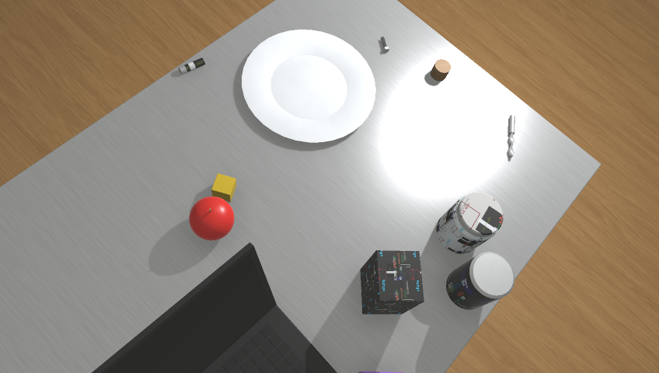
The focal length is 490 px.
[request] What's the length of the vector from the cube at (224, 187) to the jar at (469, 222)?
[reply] It comes to 41.3 centimeters.
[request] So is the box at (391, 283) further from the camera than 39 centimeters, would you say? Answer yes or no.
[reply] Yes
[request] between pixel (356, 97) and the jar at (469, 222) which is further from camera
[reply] The more distant is pixel (356, 97).
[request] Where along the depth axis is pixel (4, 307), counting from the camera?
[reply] About 74.3 centimeters.
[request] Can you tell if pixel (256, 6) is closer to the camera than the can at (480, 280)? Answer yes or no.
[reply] No
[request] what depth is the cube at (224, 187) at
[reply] Looks like 83.6 centimeters.
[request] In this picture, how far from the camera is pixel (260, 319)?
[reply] Approximately 77.9 centimeters.
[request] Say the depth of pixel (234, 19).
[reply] Roughly 198.4 centimeters from the viewpoint.
